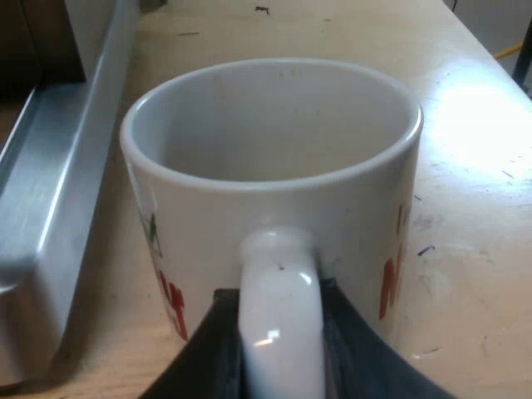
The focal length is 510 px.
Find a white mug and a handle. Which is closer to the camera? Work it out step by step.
White mug: at (272, 165), depth ≈ 19.0 cm
Handle: at (279, 307), depth ≈ 9.5 cm
Compare the depths: 9.5 < 19.0
Closer to the camera: handle
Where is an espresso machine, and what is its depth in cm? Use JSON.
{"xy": [65, 49], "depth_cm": 23.8}
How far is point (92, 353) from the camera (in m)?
0.20
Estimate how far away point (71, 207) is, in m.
0.20
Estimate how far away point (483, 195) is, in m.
0.27
